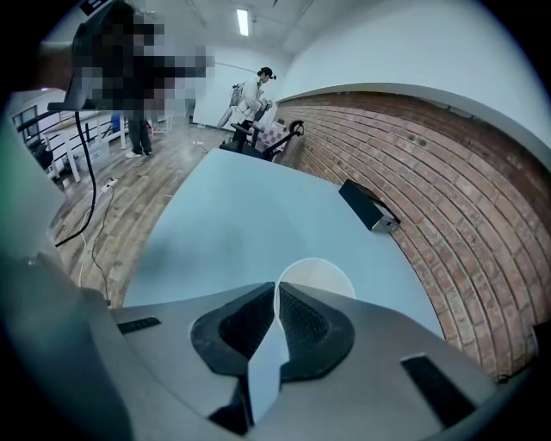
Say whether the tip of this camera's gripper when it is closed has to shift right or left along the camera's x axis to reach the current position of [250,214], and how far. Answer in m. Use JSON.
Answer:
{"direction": "left", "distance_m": 0.050}

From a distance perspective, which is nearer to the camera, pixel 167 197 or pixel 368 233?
pixel 368 233

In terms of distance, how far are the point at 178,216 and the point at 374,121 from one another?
108.8cm

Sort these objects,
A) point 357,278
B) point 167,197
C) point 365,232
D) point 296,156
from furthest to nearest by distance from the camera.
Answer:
1. point 296,156
2. point 167,197
3. point 365,232
4. point 357,278

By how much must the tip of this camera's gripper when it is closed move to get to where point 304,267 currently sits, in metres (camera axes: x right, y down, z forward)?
(0.034, -0.005, 0.019)

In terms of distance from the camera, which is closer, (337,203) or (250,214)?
(250,214)

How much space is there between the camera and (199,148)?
2.180m

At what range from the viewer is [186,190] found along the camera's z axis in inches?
9.79

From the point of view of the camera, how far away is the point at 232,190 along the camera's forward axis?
0.310m

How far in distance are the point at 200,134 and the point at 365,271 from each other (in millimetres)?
4232

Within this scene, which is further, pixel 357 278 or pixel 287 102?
pixel 287 102

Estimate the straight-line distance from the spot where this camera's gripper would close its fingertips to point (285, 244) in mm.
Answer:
146

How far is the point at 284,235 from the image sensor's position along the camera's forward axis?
0.875ft

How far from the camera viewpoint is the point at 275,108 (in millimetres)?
3343

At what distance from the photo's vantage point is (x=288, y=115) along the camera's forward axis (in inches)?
86.16

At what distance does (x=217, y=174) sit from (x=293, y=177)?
0.297 metres

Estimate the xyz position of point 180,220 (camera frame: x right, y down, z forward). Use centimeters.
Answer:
(-16.8, 0.0, 19.5)

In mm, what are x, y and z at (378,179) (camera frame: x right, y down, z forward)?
(556, -223, 592)

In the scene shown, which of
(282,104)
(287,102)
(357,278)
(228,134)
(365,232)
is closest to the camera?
(357,278)

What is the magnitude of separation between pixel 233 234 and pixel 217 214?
0.191ft

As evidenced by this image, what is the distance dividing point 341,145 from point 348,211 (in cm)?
70.9

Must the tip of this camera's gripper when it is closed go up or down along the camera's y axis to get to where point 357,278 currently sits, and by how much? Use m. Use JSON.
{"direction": "down", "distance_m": 0.079}

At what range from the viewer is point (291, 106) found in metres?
2.130

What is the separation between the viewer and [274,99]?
3.132m

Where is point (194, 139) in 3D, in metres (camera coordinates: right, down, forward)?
(-1.956, -1.883, 2.457)

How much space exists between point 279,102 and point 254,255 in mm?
4550

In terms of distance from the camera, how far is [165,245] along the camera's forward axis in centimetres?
15.6
